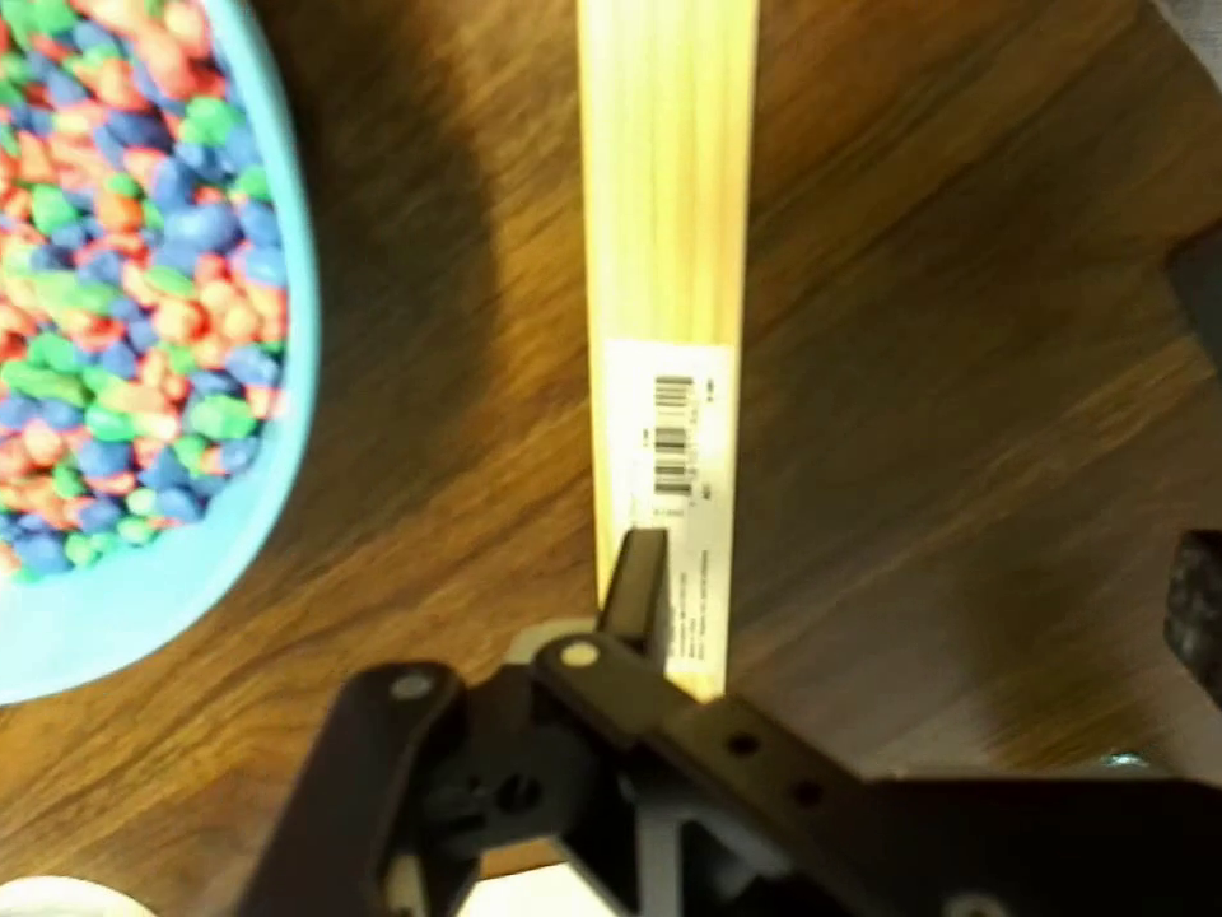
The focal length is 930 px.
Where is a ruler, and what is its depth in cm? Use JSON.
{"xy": [668, 49], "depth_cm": 16.1}
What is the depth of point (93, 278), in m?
0.141
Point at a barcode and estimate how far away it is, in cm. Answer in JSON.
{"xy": [675, 386], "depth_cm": 19.3}
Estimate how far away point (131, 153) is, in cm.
13.6
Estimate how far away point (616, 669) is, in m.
0.112
